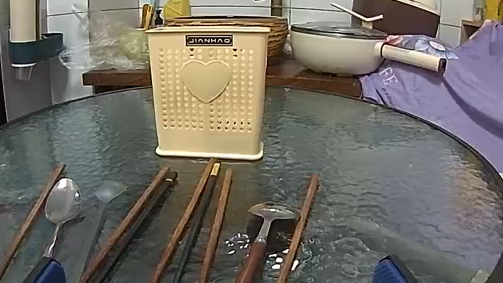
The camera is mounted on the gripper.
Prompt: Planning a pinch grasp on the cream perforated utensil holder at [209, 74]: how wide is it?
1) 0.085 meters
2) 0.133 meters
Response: 2)

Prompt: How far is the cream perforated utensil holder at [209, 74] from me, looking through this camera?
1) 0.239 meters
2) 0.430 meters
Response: 2)

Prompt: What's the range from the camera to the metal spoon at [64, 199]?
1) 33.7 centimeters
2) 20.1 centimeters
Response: 1)

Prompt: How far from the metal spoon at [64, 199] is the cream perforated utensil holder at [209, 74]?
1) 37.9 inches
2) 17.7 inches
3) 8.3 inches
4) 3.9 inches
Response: 3)

